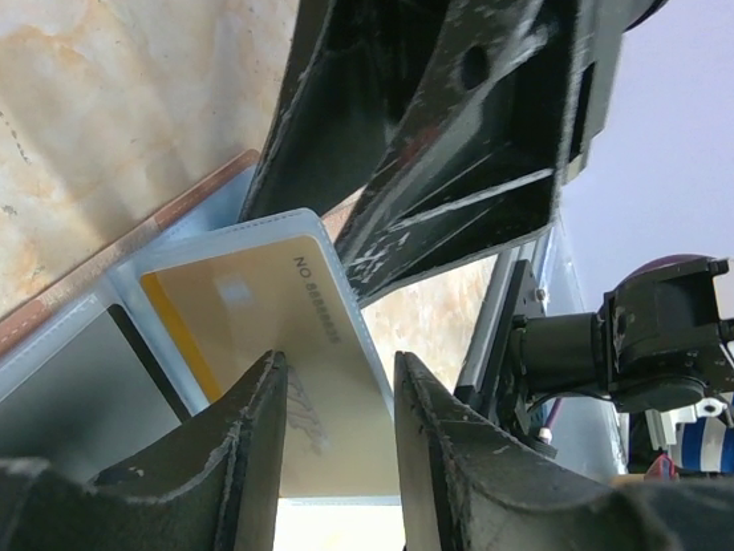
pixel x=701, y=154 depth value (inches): 24.8
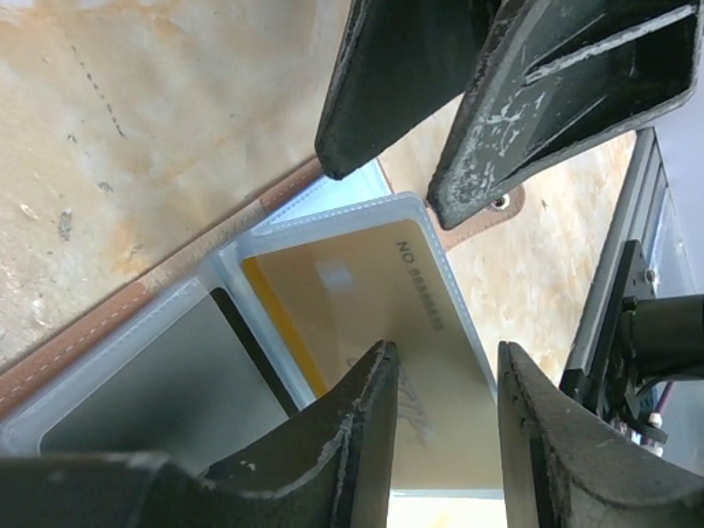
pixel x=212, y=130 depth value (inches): 6.6
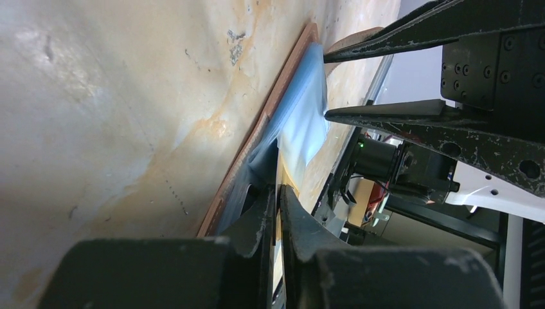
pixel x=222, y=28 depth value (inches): 3.4
